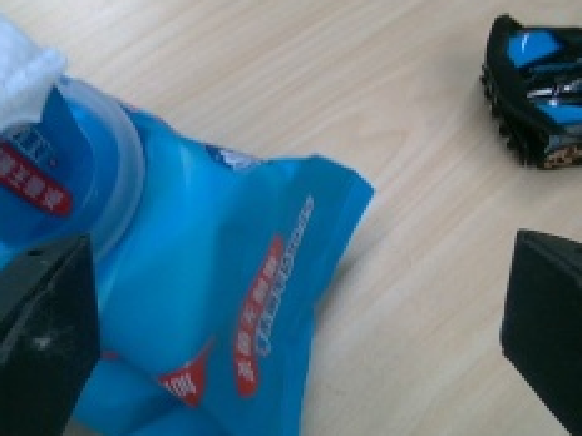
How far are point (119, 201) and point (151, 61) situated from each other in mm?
150

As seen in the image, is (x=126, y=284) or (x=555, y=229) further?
(x=555, y=229)

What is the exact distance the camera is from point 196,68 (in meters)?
0.273

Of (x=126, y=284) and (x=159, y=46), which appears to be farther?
(x=159, y=46)

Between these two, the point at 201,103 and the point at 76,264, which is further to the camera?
the point at 201,103

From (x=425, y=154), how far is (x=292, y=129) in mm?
63

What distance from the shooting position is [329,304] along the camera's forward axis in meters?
0.221

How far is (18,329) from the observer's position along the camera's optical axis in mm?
68

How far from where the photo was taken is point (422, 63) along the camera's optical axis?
0.941 feet

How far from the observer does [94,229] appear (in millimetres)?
142

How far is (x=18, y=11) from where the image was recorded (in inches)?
11.12

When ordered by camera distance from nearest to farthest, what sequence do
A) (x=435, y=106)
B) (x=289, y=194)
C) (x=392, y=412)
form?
(x=289, y=194)
(x=392, y=412)
(x=435, y=106)

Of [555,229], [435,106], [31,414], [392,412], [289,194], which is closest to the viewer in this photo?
[31,414]

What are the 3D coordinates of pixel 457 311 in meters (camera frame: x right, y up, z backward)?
(0.067, -0.038, -0.225)

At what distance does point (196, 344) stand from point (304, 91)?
165 millimetres

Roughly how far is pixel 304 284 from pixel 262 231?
0.116 ft

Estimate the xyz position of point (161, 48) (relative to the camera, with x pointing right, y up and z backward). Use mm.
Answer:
(-67, 87, -278)

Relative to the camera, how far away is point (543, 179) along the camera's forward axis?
0.258m

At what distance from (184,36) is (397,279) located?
16.5 cm

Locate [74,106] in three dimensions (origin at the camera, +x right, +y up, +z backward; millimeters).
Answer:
(-65, 34, -160)

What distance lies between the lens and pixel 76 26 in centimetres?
28.1

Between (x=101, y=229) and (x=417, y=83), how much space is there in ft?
0.629

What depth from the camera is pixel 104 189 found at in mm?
147
